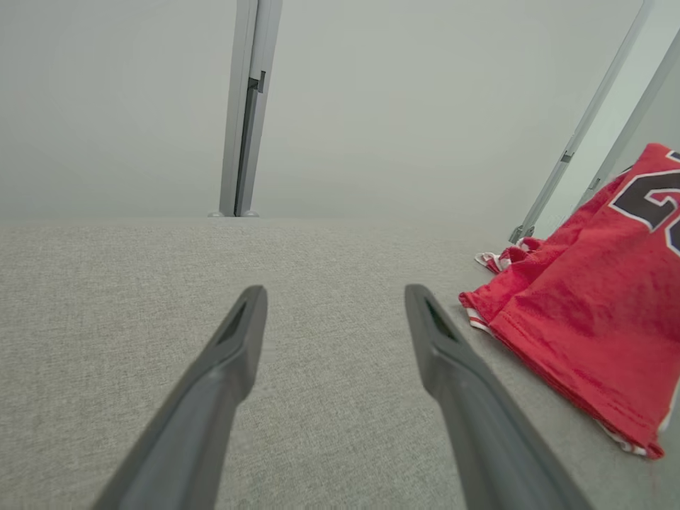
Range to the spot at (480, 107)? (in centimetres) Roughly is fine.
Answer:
79
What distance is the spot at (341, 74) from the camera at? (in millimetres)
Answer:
617
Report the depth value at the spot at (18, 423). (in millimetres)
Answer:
151
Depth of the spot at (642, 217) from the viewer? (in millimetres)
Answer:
259
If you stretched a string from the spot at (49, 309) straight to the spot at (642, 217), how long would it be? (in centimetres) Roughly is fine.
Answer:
41
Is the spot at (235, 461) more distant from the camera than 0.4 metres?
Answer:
no
